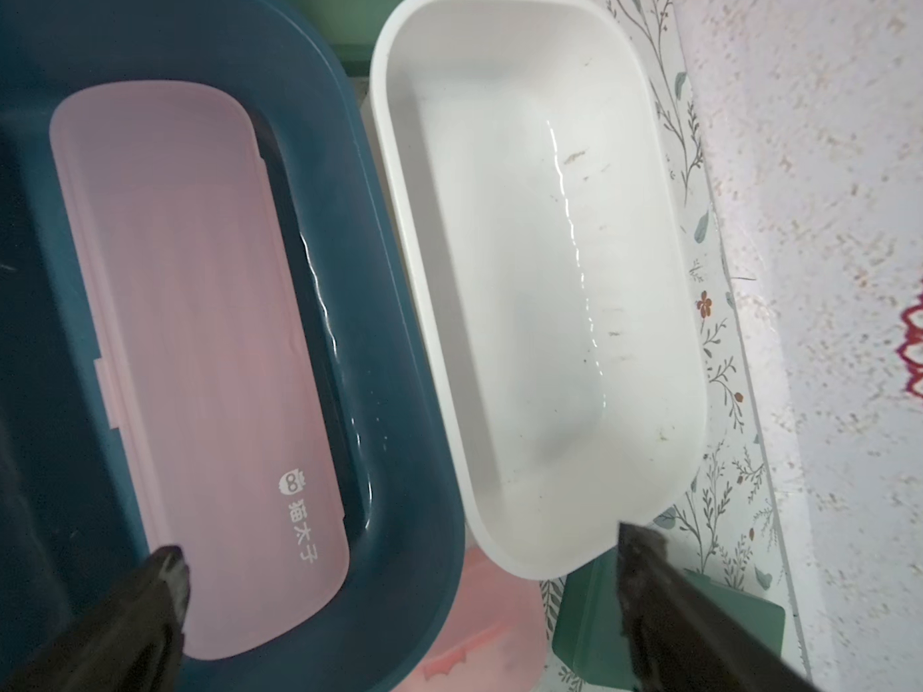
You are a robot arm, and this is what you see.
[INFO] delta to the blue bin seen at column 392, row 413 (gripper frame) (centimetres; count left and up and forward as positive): [0.6, -3.3, 9.4]
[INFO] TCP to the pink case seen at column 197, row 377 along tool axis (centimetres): 8.7
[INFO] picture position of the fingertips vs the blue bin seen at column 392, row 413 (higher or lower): lower
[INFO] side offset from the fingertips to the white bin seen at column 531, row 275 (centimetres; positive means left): -7.8
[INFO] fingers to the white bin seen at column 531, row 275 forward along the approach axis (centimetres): 20.1
